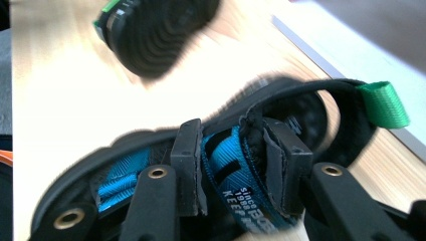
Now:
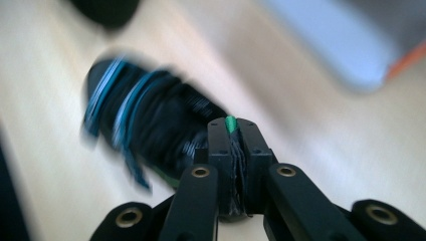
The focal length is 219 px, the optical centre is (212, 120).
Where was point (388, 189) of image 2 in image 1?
out of view
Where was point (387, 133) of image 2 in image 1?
out of view
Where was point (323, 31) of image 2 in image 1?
[398, 95]
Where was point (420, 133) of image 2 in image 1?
out of view
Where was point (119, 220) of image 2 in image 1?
on the gripper
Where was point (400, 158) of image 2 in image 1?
out of view
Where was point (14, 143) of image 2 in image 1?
[24, 193]
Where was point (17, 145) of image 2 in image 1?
[27, 196]
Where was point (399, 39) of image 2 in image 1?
out of view
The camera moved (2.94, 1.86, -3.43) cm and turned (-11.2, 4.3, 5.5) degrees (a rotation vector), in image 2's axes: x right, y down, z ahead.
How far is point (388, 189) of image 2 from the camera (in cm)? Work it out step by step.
Match in image 1: out of view, so can't triangulate
Depth by eye ≈ 18.8 cm
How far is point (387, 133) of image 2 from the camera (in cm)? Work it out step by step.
Match in image 1: out of view, so can't triangulate
Depth by eye ≈ 20.3 cm
